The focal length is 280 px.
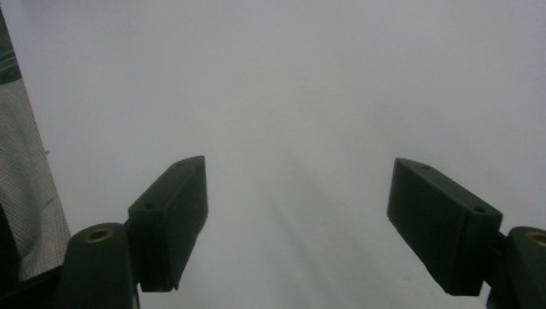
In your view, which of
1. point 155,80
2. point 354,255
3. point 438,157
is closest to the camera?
point 354,255

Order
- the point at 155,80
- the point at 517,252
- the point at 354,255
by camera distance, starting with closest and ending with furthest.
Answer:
the point at 517,252
the point at 354,255
the point at 155,80

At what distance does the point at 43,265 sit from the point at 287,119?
222mm

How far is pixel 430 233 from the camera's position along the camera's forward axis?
8.0cm

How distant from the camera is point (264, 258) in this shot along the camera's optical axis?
173 millimetres

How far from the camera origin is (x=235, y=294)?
0.17 meters

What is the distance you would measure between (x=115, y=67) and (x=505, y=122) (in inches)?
12.54

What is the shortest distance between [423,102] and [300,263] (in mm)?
156

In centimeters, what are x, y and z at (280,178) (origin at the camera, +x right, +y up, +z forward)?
(0.6, -1.6, 19.5)

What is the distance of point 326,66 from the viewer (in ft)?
0.78

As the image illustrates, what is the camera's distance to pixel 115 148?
0.687ft

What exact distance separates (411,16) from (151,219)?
290 millimetres

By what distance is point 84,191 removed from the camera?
7.73 inches

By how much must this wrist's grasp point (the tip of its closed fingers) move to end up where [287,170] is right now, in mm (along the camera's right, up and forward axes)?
(2, -2, 85)

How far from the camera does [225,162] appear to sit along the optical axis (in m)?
0.20

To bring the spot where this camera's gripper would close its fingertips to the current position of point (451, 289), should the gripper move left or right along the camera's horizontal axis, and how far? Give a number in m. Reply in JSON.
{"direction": "right", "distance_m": 0.039}

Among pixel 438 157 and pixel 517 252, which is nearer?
pixel 517 252

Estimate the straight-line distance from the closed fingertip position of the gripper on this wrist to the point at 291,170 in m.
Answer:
0.09

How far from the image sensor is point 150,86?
9.12 inches

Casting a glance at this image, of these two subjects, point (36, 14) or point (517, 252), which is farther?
point (36, 14)

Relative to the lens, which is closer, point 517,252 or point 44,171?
point 517,252

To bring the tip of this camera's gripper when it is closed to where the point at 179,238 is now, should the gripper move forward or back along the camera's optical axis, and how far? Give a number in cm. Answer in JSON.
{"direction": "back", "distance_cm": 3.7}

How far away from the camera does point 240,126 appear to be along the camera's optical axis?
21.3cm

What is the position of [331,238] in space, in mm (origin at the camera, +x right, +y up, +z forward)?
(38, -53, 177)

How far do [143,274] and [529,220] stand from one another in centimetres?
22.6

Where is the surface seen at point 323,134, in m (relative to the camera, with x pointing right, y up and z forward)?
(0.039, 0.016, 0.209)

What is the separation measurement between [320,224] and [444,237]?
109 millimetres
